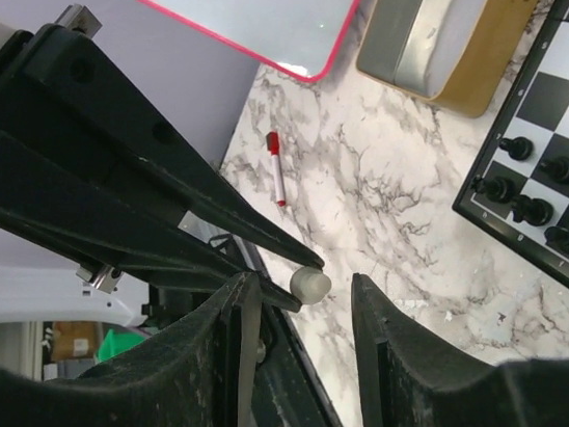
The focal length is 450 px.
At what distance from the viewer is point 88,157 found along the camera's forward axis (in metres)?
0.170

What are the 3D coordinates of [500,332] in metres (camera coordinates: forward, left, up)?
(0.305, -0.153, -0.084)

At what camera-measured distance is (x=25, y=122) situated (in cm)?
15.2

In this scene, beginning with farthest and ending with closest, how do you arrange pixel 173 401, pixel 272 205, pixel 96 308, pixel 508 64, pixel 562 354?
pixel 272 205
pixel 96 308
pixel 508 64
pixel 562 354
pixel 173 401

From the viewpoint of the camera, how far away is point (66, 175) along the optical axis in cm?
15.1

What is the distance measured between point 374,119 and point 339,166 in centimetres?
6.8

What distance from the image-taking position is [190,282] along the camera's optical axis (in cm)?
20.0

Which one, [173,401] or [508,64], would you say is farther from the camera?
[508,64]

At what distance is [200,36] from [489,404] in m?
0.721

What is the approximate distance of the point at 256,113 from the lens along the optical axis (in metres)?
0.675

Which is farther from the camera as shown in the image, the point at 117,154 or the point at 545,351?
the point at 545,351

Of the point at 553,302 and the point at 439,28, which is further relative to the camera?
the point at 439,28

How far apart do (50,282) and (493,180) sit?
1.465ft

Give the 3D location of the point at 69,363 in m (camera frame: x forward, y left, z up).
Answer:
(2.227, 1.033, -0.720)

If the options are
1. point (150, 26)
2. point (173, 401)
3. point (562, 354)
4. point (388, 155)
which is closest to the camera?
point (173, 401)

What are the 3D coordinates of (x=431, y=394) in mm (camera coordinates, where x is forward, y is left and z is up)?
(41, -14, -17)

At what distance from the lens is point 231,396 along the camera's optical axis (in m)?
0.098

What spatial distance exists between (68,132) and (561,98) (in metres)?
0.273

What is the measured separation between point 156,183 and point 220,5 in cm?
36.7

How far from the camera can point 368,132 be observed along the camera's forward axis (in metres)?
0.453

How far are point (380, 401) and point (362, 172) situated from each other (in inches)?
15.59

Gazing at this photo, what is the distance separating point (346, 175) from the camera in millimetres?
476

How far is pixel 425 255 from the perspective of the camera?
372 millimetres
